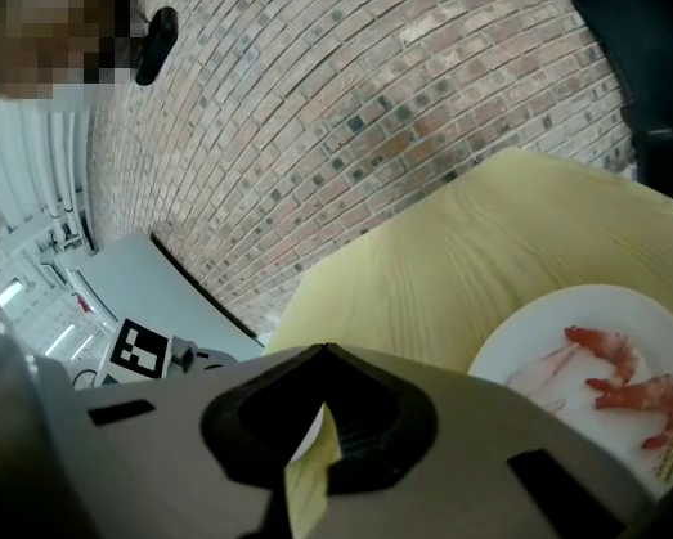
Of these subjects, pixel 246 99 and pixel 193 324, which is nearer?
pixel 246 99

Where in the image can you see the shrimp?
(631,389)

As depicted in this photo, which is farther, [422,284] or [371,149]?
[371,149]

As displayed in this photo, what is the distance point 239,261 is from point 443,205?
3.100 feet

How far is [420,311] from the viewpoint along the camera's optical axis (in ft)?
0.662

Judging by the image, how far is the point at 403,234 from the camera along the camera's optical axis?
35.2 cm

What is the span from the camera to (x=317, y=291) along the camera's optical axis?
425 mm

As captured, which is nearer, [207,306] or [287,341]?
[287,341]

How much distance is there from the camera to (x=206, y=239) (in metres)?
0.909

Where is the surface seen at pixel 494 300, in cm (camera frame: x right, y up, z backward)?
(14.1, -3.0, -14.8)

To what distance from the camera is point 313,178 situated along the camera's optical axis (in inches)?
23.92

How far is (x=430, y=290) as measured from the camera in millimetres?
215

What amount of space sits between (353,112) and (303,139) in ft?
0.590

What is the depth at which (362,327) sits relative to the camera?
24.6 centimetres

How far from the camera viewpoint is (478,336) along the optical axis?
0.139m

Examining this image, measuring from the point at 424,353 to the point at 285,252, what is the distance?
0.758 meters

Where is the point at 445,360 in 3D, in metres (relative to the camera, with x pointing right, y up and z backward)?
(0.090, -0.076, -0.144)

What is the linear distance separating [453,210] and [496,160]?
0.169 m
